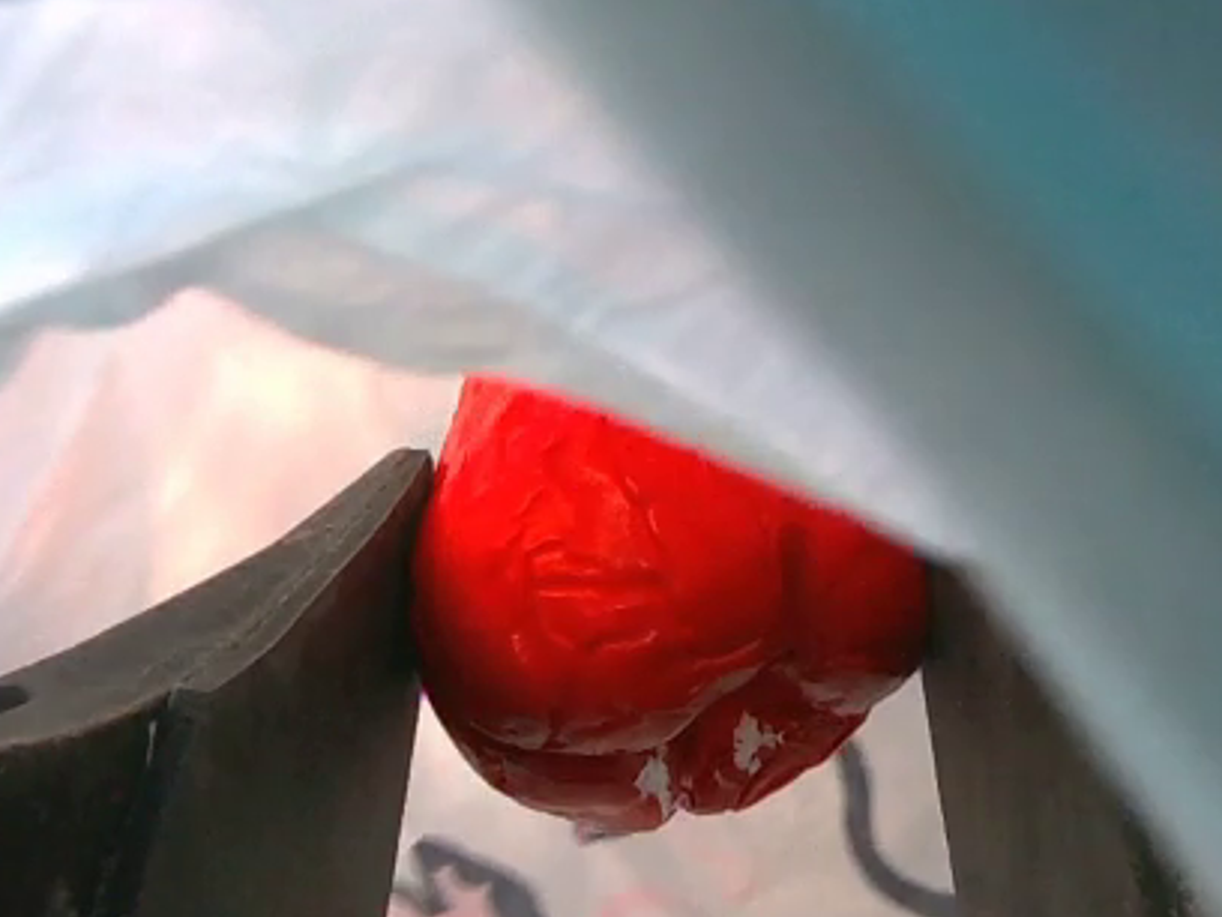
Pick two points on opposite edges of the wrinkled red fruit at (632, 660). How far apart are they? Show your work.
Physical span ≈ 4.4 cm
Opposite edges: (565, 819), (717, 463)
Span in the image = √((717 - 565)² + (819 - 463)²) = 387 px
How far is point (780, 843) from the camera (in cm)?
23.2
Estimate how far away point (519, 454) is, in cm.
12.8
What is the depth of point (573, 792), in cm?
12.8
